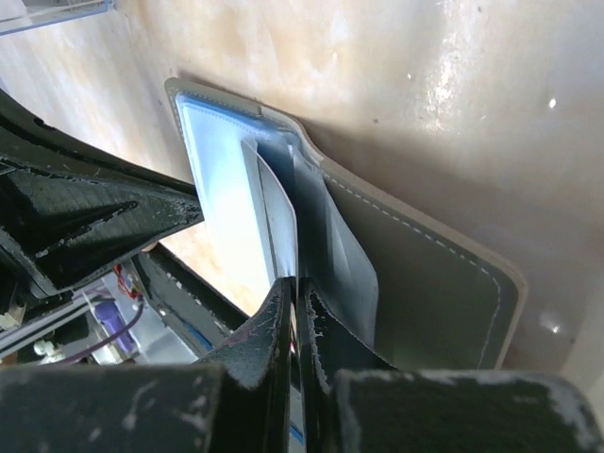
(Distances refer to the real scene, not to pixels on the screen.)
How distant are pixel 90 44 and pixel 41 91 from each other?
223 millimetres

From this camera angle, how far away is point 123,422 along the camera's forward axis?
0.03 metres

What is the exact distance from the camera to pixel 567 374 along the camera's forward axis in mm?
98

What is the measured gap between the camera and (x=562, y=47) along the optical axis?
0.07 m

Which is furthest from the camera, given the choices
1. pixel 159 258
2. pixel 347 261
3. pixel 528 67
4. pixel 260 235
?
pixel 159 258

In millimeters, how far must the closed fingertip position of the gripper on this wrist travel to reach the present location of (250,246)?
50

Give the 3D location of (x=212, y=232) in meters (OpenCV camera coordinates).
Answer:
(-0.047, 0.003, 0.215)

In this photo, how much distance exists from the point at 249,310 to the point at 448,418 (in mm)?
230

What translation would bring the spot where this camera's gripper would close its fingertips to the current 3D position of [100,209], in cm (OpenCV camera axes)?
(-9.1, -2.9, 3.9)

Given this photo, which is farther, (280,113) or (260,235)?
(260,235)

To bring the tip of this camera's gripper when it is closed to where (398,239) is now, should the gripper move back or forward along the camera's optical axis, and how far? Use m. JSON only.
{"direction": "back", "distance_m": 0.038}

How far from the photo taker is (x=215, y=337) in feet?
1.15

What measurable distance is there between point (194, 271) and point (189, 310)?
0.275 feet

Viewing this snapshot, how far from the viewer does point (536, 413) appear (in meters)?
0.03

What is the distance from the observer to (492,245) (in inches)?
3.82

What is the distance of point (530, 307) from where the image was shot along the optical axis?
9.7 cm

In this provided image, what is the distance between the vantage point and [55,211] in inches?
7.11

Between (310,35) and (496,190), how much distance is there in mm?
62

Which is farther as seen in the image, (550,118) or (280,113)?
(280,113)

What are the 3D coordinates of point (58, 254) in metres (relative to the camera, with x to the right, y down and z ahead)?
(-0.111, 0.013, 0.187)

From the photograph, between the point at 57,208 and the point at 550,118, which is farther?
the point at 57,208

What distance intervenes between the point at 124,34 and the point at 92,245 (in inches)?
4.08

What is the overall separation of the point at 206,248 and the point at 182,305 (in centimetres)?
15.1

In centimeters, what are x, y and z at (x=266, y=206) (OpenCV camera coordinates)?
(-1.3, -0.8, 15.6)

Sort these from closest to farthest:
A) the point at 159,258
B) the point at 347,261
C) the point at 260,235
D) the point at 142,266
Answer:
the point at 347,261, the point at 260,235, the point at 159,258, the point at 142,266

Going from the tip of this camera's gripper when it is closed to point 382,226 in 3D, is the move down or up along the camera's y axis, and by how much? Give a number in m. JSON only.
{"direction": "up", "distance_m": 0.022}

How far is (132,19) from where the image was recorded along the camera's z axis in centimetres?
18.4
